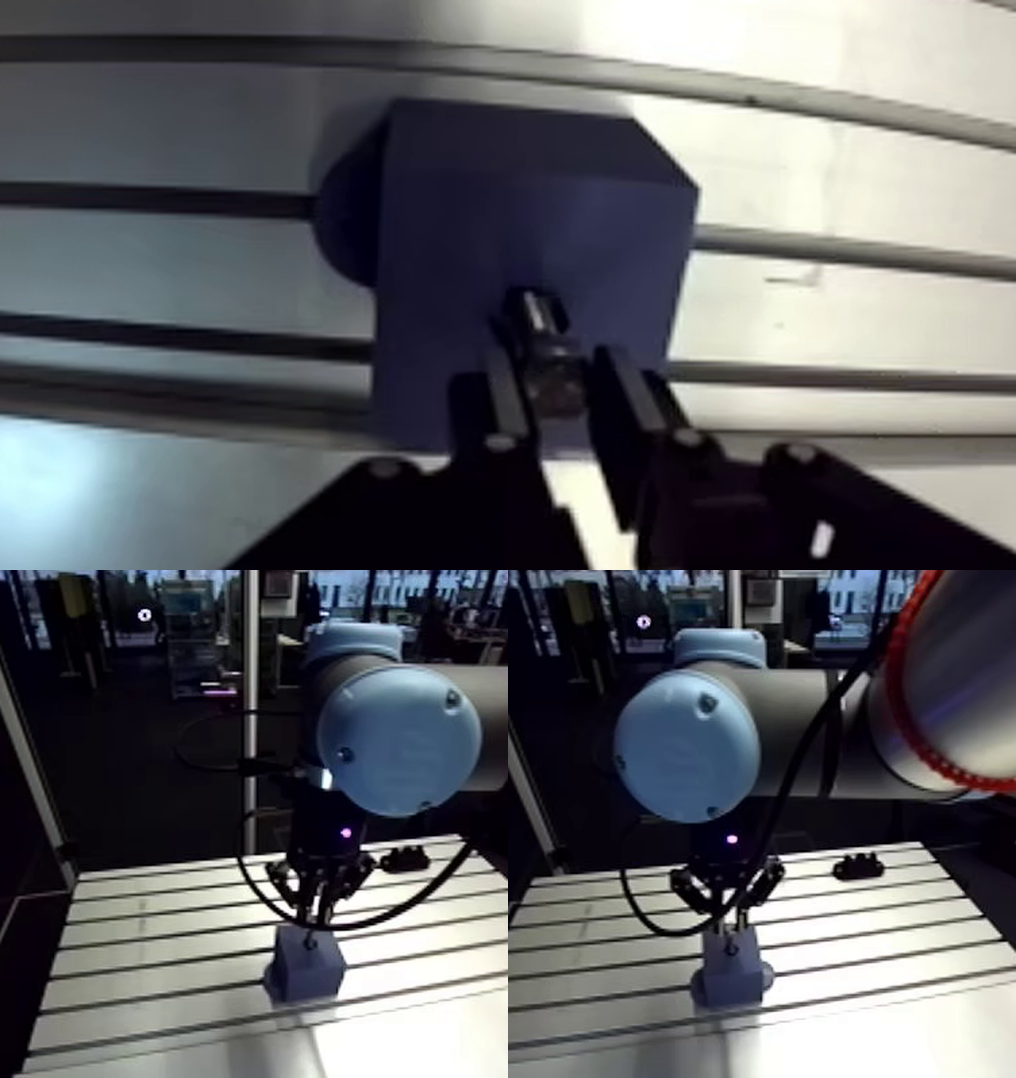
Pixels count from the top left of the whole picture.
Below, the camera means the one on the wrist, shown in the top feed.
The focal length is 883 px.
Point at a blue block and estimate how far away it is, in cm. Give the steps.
Position in the image: (524, 225)
Opposite edges: (372, 290), (695, 187)
Span in the image = √((695 - 372)² + (290 - 187)²) = 339 px
Real span ≈ 8.1 cm
Depth = focal length × real span / span in the image = 883 × 8.1 / 339 = 21.1 cm
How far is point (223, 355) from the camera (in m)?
0.301
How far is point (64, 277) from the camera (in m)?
0.288
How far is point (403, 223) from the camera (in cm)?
20.3
